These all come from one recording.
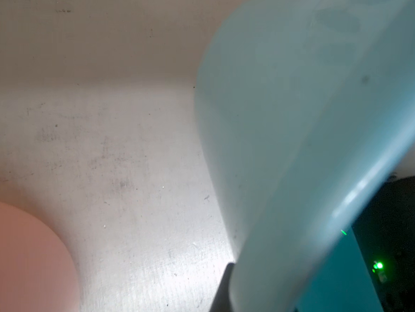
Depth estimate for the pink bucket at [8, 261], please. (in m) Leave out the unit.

0.226

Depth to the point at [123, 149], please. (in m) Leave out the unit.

0.243

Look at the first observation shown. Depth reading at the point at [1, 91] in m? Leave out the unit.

0.224

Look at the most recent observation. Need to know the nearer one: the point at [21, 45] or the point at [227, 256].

point at [21, 45]

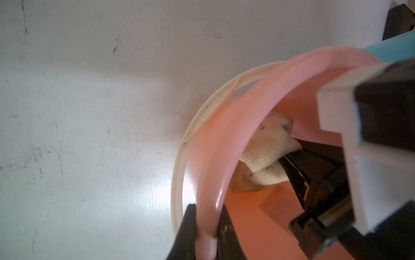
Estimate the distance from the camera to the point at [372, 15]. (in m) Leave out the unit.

0.387

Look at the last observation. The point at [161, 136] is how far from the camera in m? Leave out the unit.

0.237

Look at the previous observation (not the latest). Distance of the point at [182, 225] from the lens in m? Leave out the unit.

0.258

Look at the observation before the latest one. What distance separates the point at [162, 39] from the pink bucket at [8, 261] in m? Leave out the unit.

0.214

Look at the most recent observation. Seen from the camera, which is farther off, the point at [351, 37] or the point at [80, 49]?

point at [351, 37]

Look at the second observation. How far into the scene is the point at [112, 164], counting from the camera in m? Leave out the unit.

0.218

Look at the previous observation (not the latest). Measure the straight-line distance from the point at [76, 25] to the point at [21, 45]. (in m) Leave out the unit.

0.044

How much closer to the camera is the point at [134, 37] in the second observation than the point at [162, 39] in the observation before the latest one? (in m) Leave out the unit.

0.033

